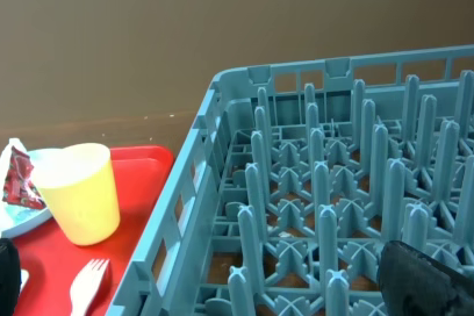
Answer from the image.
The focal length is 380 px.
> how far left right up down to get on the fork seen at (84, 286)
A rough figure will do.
100 mm to the left and 192 mm down, then it's aligned.
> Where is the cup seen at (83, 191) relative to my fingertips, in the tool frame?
Measured from the fingertips in the gripper's own frame, the cup seen at (83, 191) lies 108 mm to the left, 130 mm down and 212 mm forward.
